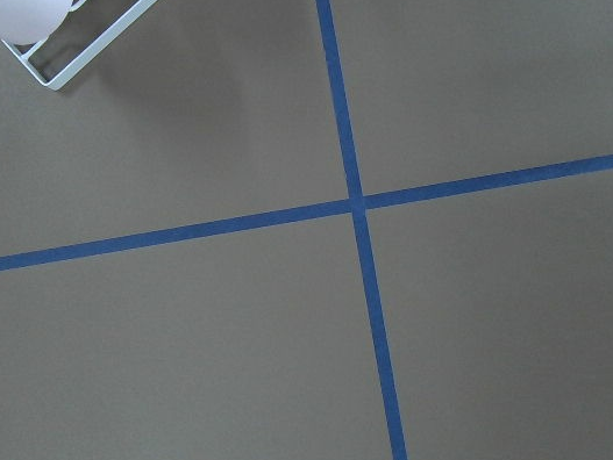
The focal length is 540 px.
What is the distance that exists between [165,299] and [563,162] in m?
0.297

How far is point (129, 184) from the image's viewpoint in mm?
389

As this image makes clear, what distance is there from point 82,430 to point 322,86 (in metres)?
0.302

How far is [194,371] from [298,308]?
0.285 feet

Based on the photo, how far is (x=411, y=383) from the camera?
38.3 cm

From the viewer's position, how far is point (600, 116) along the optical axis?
375mm

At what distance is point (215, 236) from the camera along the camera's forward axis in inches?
15.26

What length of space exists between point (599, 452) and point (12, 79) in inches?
19.51

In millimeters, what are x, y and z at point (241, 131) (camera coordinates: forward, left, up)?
(386, 47, 70)

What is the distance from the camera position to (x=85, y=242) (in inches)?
15.40

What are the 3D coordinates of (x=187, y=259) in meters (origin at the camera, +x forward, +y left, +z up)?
(0.389, 0.085, -0.021)

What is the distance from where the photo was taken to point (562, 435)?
378mm

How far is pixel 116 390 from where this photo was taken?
0.392 metres

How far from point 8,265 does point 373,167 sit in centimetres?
27.4

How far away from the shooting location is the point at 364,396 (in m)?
0.384

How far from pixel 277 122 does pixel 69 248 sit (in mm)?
176

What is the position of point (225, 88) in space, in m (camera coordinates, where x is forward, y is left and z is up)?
(0.386, 0.058, 0.101)

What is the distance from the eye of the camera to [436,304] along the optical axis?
0.381 meters
